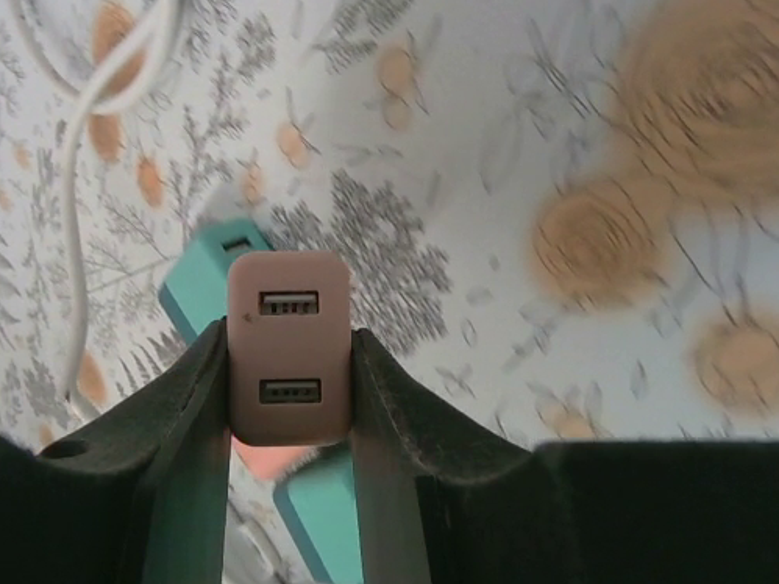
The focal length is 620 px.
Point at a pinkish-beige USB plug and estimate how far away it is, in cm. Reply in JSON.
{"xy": [289, 297], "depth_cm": 12.7}
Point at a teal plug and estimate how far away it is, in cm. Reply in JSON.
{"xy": [195, 286], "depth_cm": 21.9}
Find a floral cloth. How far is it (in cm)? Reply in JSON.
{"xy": [420, 78], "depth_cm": 16.1}
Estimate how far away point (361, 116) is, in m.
0.178
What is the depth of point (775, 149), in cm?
11.4
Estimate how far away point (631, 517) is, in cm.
3.2
